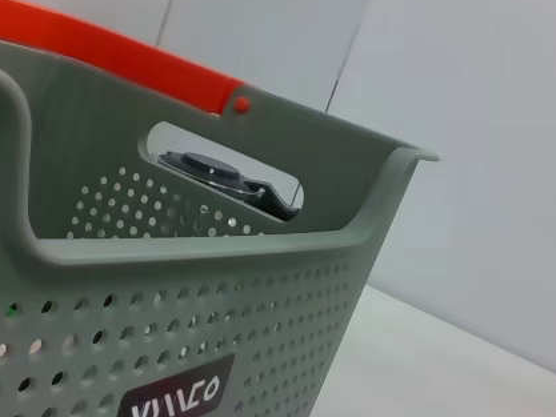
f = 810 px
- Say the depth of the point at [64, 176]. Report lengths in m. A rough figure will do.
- Approximately 0.49 m
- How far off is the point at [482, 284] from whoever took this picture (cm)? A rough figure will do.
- Approximately 92 cm
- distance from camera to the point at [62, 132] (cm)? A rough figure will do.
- Approximately 49 cm
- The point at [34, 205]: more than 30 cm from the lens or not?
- Yes
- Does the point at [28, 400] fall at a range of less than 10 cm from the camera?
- No
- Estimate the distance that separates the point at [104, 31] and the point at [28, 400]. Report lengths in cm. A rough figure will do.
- Approximately 33 cm
